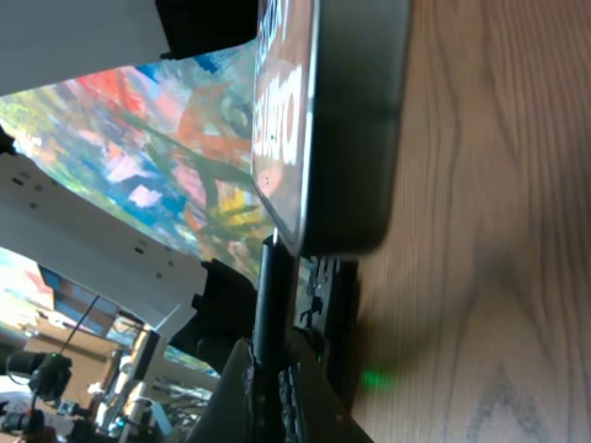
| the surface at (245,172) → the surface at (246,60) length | 34.6 cm |
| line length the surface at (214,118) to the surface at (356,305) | 67.4 cm |
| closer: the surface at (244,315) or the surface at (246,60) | The surface at (244,315) |
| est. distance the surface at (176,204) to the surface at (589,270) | 119.2 cm |
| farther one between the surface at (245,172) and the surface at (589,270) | The surface at (245,172) |
